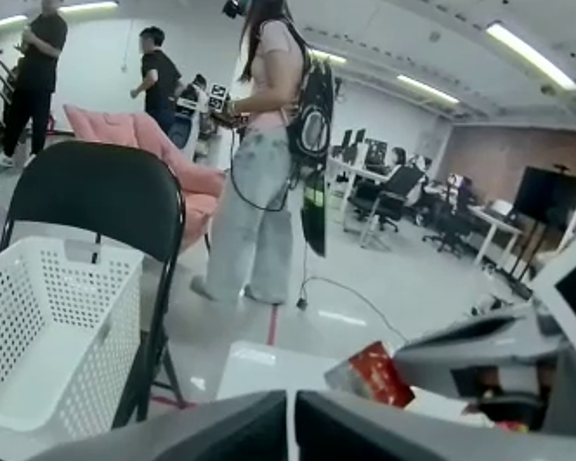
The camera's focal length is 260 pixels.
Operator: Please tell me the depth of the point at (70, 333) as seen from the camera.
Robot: 16.9 inches
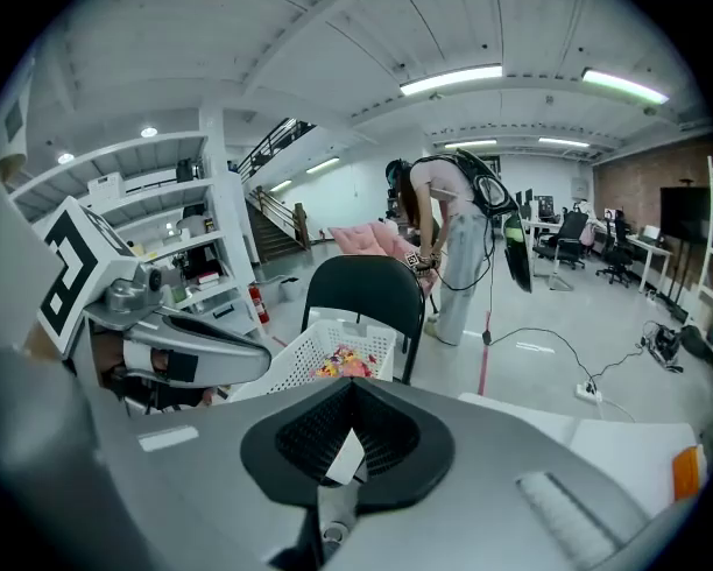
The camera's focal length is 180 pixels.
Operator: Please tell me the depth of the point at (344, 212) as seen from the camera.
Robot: 189.9 inches
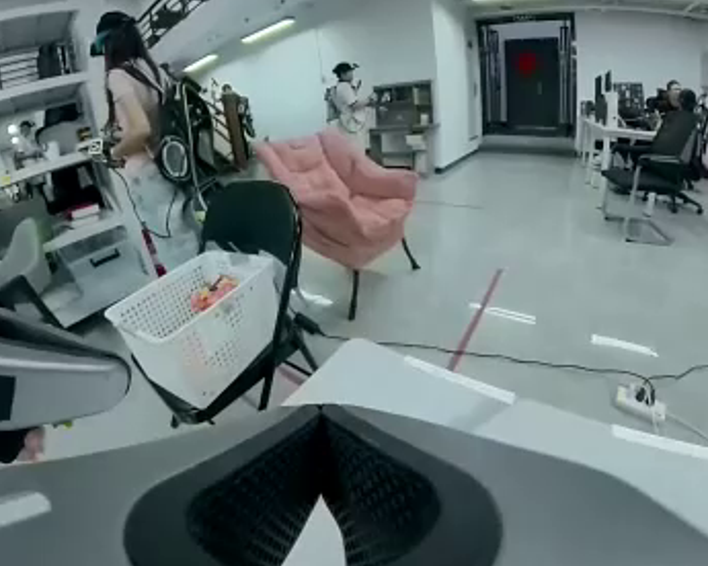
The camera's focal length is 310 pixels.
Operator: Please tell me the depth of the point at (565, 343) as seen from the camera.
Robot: 48.1 inches
